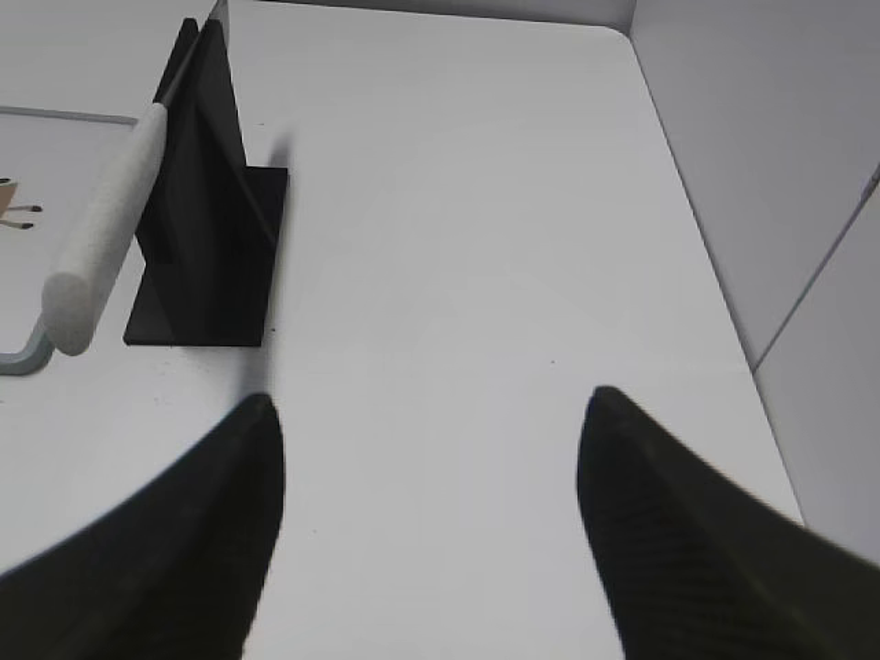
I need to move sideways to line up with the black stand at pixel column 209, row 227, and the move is 12.5 cm to the left.
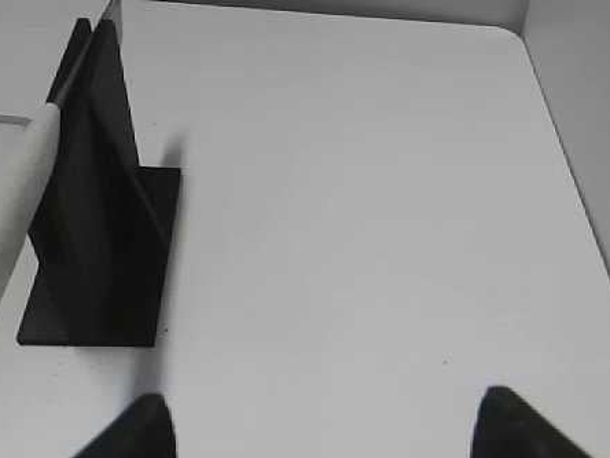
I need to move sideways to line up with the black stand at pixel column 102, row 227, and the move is 12.5 cm to the left.
